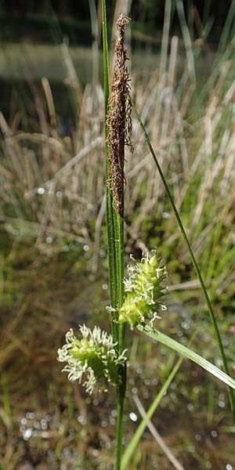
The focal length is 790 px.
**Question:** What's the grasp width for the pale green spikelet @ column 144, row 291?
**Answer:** roughly 0.3 inches

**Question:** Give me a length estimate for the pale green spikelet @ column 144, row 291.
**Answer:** About 0.6 inches.

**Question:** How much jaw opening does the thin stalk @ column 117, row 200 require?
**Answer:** I'd put it at 0.1 inches.

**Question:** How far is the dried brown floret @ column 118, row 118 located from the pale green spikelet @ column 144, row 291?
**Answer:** I get 1.5 inches.

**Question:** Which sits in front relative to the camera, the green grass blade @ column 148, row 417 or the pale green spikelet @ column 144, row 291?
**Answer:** That's the pale green spikelet.

